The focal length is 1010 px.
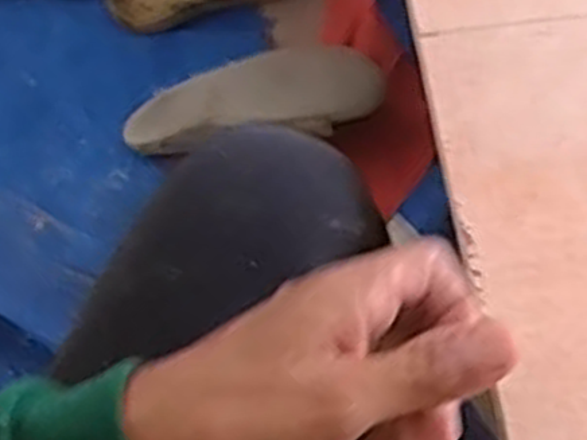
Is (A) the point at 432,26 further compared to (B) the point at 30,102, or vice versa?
(B) the point at 30,102

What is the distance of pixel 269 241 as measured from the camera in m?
0.48

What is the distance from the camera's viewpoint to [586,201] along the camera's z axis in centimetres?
48.2

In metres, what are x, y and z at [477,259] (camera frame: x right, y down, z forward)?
(0.085, 0.018, 0.470)

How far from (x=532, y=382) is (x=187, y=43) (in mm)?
736

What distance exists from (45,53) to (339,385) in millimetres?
832

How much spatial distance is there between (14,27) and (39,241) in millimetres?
274

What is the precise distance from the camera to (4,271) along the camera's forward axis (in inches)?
38.19

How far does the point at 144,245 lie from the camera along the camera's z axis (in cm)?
50.6

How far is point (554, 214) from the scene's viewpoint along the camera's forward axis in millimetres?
478

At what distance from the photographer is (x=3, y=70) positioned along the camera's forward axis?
3.586 feet

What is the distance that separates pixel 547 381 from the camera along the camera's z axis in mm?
444

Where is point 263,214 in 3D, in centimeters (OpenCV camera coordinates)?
(-1.4, -0.3, 47.8)

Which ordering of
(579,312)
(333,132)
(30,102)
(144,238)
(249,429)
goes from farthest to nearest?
(30,102) → (333,132) → (144,238) → (579,312) → (249,429)

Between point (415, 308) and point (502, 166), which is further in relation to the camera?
point (502, 166)

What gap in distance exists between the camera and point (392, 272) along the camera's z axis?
38.7 centimetres

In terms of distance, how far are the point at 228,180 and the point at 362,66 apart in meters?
0.51

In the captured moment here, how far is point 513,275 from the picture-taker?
0.47 metres

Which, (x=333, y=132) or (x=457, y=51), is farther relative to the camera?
(x=333, y=132)

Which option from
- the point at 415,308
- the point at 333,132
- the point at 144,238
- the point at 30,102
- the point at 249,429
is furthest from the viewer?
the point at 30,102

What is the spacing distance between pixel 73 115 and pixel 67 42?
0.299ft

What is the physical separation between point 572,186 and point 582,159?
16 mm

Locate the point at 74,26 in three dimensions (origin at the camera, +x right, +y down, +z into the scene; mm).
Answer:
(-243, -215, 1118)
